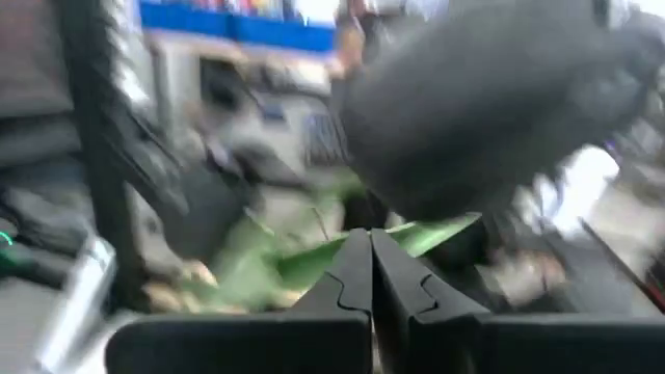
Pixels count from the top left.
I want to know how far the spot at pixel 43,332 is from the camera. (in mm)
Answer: It's about 375 millimeters away.
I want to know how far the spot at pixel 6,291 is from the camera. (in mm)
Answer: It's about 421 millimeters away.
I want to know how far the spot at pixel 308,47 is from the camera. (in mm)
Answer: It's about 1850 millimeters away.
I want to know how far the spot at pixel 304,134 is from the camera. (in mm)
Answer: It's about 835 millimeters away.
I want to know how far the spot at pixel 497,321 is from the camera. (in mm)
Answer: It's about 35 millimeters away.
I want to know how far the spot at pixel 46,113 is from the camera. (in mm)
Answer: It's about 479 millimeters away.
